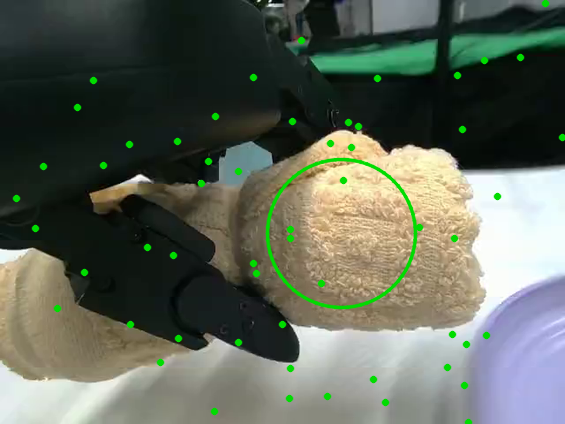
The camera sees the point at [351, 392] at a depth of 173 mm.
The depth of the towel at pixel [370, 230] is 93 mm.
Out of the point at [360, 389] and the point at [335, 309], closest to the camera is the point at [335, 309].
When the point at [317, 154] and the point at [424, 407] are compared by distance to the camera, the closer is the point at [317, 154].
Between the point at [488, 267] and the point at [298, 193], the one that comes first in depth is the point at [298, 193].
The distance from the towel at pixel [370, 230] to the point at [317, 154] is 28 mm.
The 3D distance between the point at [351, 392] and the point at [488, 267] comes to 140 mm.
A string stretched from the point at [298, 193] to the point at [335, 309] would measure 35 mm.
